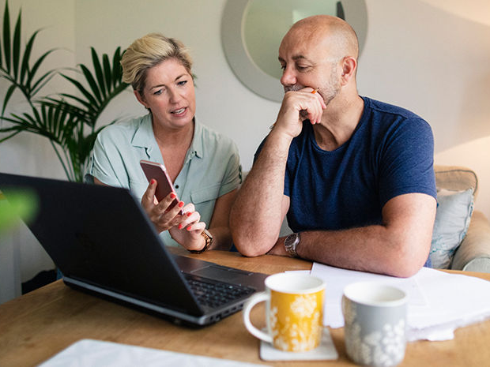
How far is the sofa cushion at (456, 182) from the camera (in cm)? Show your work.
Edges: (434, 175), (478, 183)
Real size ≈ 20.0 cm
Size in the image = √((478 − 434)² + (183 − 175)²) = 45 px
Focal length ≈ 460 px
Distance from the camera = focal length × real size ÷ size in the image = 460 × 20.0 ÷ 45 = 204.4 cm
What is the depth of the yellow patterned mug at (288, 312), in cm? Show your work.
Edges: (242, 312), (323, 312)
Real size ≈ 11.1 cm
Size in the image = 323 − 242 = 81 px
Distance from the camera = focal length × real size ÷ size in the image = 460 × 11.1 ÷ 81 = 63.0 cm
